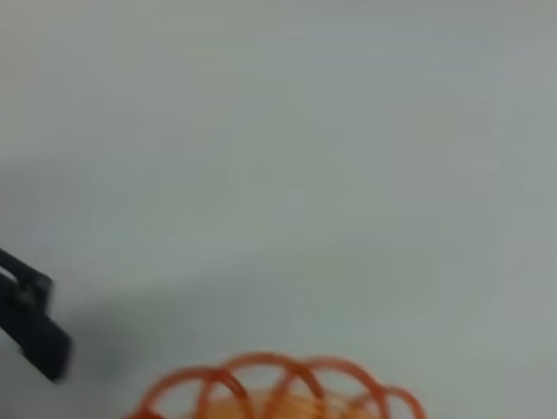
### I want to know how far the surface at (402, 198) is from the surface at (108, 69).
213mm.

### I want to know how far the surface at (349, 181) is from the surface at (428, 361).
129mm.

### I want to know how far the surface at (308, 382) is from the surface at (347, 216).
149mm.

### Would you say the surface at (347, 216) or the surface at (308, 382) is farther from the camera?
The surface at (347, 216).

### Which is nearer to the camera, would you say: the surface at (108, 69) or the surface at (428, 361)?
The surface at (428, 361).

